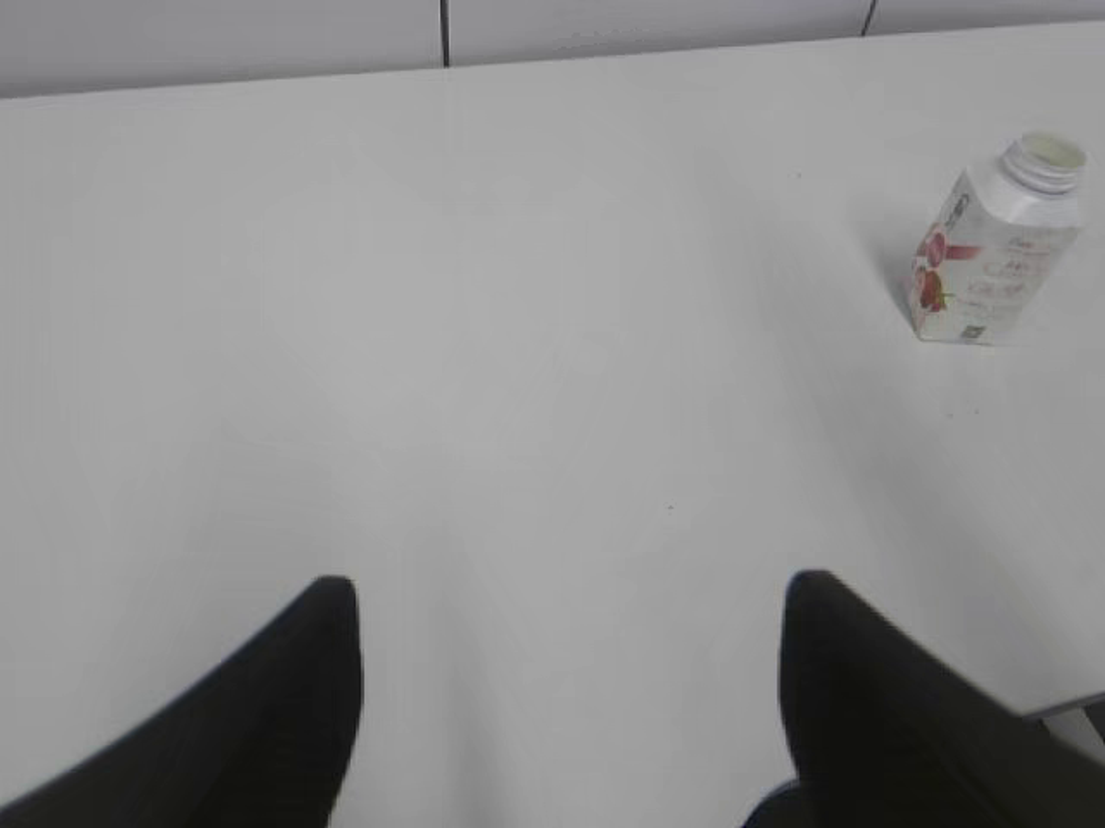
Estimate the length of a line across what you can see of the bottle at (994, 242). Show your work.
Physical span ≈ 11.4 cm
Edge pixels: (929, 340), (1064, 138)
Apparent span = √((1064 - 929)² + (340 - 138)²) = 243 px
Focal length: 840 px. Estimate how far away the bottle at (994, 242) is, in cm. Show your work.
Depth = focal length × physical span / apparent span = 840 × 11.4 / 243 = 39.4 cm
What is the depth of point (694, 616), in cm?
34.9
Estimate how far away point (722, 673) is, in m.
0.334
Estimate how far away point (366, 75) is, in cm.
60.8
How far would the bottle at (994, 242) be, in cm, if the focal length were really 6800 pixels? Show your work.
Depth = focal length × physical span / apparent span = 6800 × 11.4 / 243 = 319.0 cm
